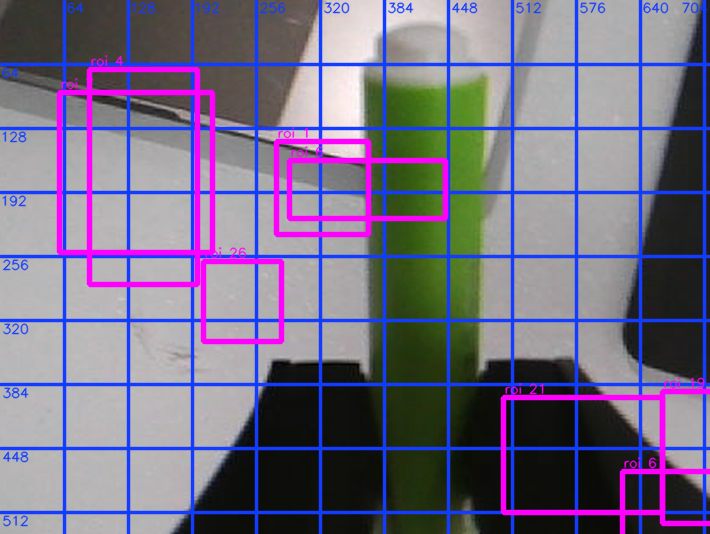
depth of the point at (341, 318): 31.6 centimeters
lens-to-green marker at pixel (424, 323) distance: 10.1 centimeters
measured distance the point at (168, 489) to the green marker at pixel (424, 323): 23.4 centimeters
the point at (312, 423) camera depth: 10.1 centimeters
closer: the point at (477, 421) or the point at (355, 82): The point at (477, 421)
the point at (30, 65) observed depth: 36.0 centimeters
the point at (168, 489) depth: 31.0 centimeters
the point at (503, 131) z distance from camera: 32.6 centimeters
